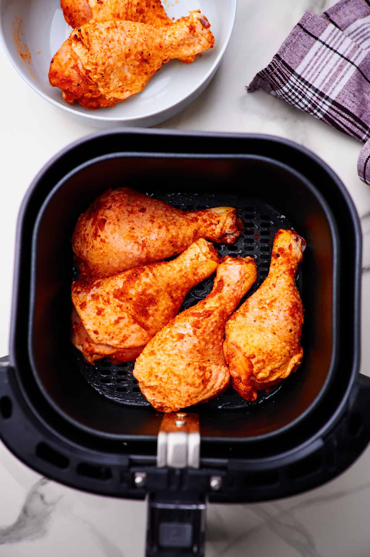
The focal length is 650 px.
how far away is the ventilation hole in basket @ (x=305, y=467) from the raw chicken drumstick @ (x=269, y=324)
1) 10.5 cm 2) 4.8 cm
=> 1
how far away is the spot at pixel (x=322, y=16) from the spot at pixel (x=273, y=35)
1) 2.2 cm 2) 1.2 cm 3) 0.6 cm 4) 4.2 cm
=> 4
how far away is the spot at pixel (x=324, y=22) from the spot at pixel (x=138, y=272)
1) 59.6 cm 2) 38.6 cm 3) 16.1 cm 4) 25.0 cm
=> 4
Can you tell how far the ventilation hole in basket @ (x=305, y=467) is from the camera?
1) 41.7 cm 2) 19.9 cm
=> 1
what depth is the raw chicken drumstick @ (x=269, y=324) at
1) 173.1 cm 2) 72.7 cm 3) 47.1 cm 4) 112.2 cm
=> 3
